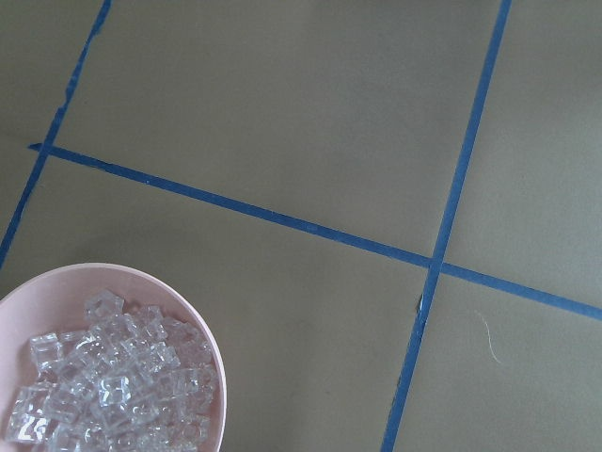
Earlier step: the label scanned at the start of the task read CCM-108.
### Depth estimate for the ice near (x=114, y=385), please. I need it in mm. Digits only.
356

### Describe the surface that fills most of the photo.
Grey-brown surface with blue lines

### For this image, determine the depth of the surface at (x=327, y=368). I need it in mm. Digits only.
395

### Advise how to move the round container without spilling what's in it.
Keep it level and move slowly

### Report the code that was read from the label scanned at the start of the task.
The label scanned at the start of the task read CCM-108.

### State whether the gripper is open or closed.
The gripper can't be seen in this photo, so there's no telling whether it's open or closed.

